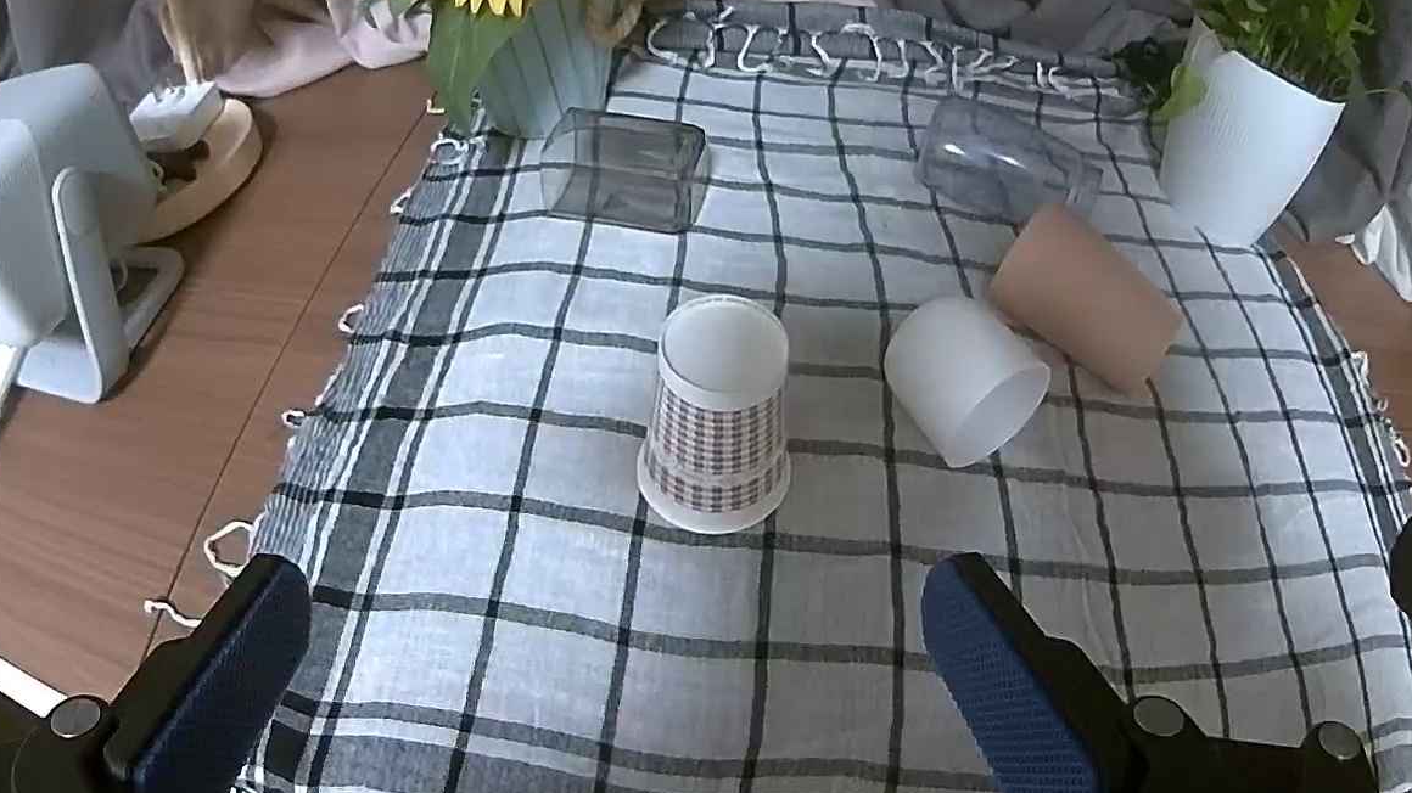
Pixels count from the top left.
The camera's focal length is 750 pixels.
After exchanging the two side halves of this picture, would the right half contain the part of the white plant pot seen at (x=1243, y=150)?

No.

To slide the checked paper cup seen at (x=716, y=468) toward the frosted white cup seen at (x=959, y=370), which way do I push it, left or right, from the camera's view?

Right.

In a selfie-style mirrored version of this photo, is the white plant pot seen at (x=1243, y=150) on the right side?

No.

